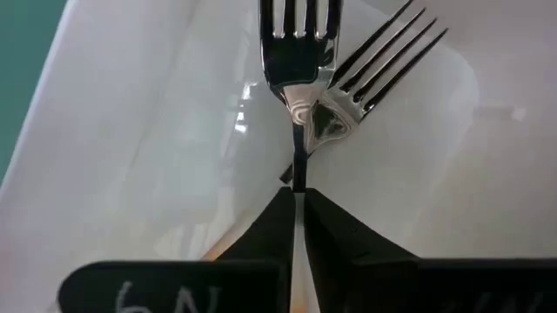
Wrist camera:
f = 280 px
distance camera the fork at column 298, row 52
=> 8.7 centimeters
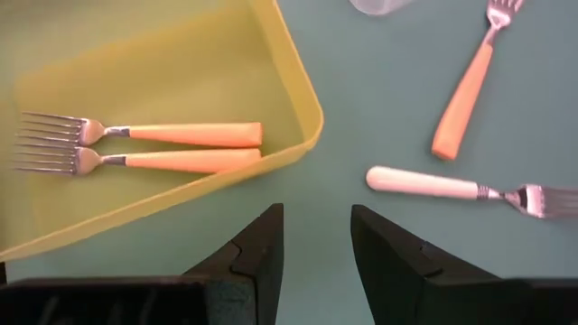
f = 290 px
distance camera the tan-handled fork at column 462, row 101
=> 23.7 centimeters
